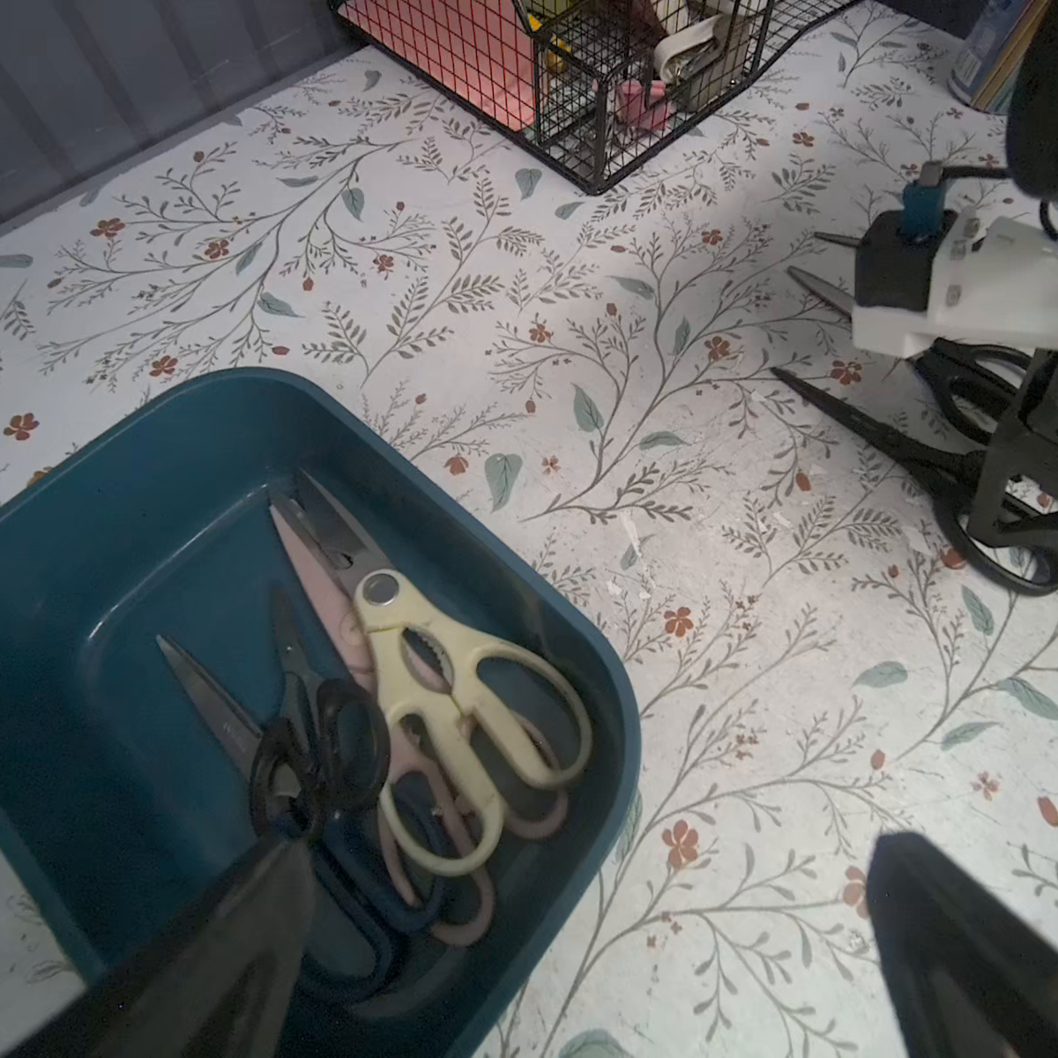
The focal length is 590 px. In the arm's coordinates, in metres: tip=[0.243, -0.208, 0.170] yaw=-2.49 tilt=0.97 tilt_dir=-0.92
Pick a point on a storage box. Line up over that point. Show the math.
Storage box: at (39, 549)
Spot straight below the gripper: (584, 867)
Gap right in the picture ≈ -0.216 m
Gap up in the picture ≈ 0.104 m
Picture right, in the arm's axes = (cos(yaw), sin(yaw)) = (cos(-2.49), sin(-2.49)) = (-0.795, -0.606)
Picture up, in the arm's axes = (-sin(yaw), cos(yaw)) = (0.606, -0.795)
Move = gap right × picture right + gap up × picture up = -0.216 × (-0.795, -0.606) + 0.104 × (0.606, -0.795) = (0.235, 0.048) m
New position = tip + move = (0.243, -0.208) + (0.235, 0.048) = (0.478, -0.160) m
Length of the move = √(0.235² + 0.048²) = 0.240 m
Lined up already (within 0.02 m)? 0.240 ≥ 0.02, so no
